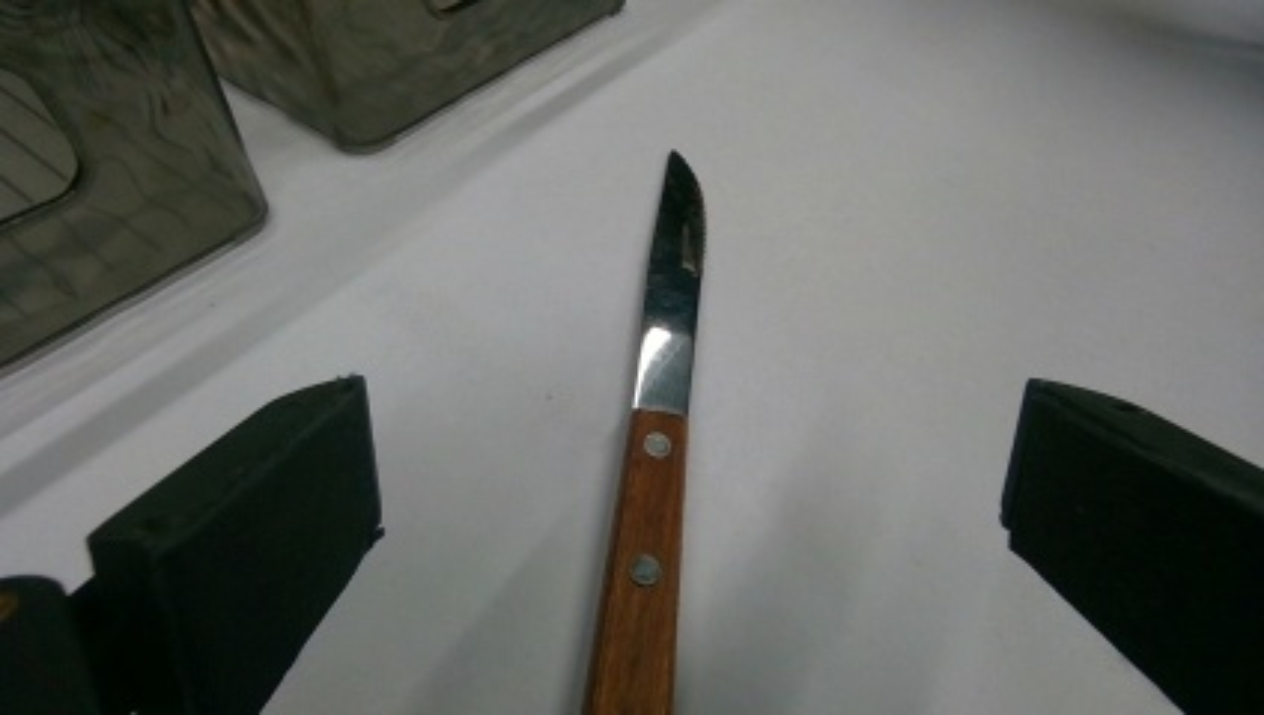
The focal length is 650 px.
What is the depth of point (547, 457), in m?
0.14
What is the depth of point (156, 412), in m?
0.14
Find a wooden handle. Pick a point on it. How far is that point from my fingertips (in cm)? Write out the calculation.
Where the fingertips would meet: at (687, 400), depth ≈ 11.4 cm
Wooden handle: at (633, 650), depth ≈ 10.2 cm
Forward = object depth - fingertip depth = 10.2 - 11.4 = -1.2 cm
Right of the fingertips ≈ -0.9 cm
Down from the fingertips ≈ 3.9 cm
Total distance = sqrt(forward^2 + right^2 + down^2) = sqrt((-1.2)^2 + (-0.9)^2 + 3.9^2) = 4.2 cm
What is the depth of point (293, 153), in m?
0.20
